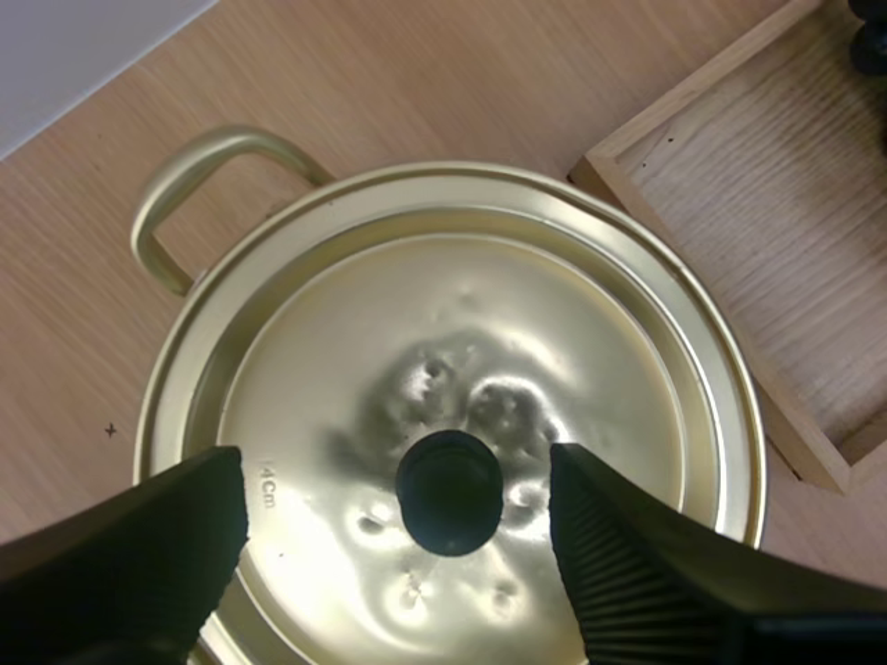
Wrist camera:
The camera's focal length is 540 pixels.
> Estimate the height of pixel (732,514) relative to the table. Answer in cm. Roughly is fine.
It's 7 centimeters up.
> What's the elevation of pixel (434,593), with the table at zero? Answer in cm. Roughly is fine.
It's 7 centimeters up.
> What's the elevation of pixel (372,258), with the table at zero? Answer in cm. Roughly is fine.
It's 7 centimeters up.
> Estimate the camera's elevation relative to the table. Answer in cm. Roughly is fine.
The camera is at 22 centimeters.
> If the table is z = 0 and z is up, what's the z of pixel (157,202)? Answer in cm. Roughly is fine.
Its height is 9 centimeters.
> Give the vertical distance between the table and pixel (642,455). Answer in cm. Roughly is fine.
Its height is 7 centimeters.
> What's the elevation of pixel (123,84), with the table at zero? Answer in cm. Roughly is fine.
Its height is 0 centimeters.
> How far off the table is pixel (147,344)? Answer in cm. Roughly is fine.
It's 0 centimeters up.
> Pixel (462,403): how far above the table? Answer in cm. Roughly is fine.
Its height is 8 centimeters.
